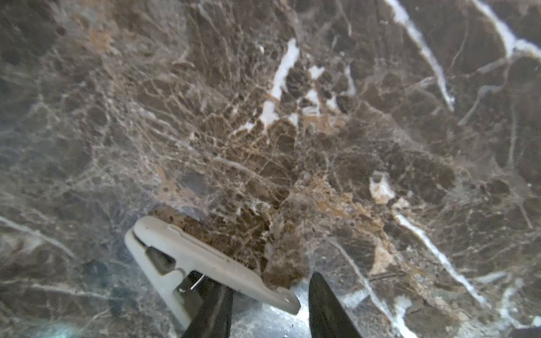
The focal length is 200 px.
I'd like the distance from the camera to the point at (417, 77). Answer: 4.1 inches
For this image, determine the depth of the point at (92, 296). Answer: 3.5 inches
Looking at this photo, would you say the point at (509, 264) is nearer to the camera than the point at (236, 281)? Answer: No
